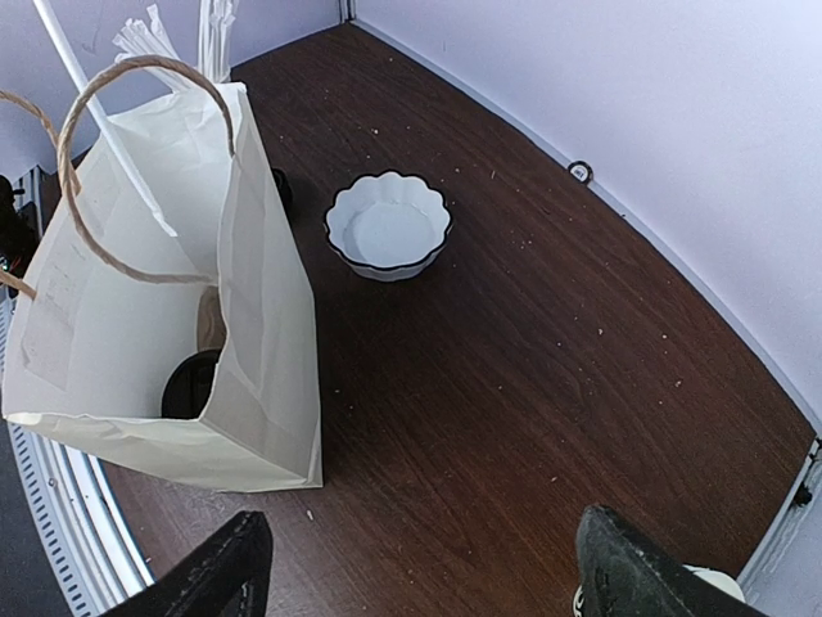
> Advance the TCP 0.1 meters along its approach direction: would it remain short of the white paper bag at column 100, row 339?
Yes.
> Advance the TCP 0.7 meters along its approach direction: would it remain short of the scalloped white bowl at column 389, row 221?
No.
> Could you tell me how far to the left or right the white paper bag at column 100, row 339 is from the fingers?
Left 8.6 inches.
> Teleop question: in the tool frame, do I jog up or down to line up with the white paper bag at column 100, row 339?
Down.
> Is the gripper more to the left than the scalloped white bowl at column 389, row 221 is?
No.
